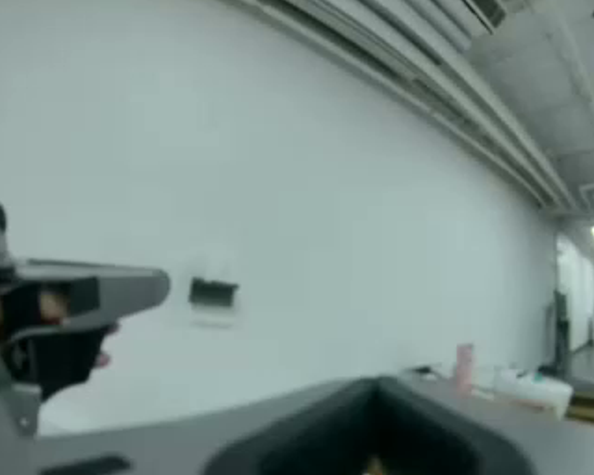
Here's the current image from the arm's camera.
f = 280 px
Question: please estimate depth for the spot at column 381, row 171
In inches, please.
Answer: 64.7 inches.

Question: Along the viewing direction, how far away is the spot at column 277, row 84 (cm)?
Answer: 140.2 centimetres.

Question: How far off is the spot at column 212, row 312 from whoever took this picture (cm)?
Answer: 113.7 centimetres.

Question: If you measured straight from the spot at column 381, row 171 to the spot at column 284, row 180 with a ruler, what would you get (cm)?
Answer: 65.5 centimetres.

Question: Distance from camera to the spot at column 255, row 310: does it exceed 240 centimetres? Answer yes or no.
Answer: No.

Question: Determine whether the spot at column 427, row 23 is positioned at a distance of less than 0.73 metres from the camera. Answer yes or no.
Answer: No.

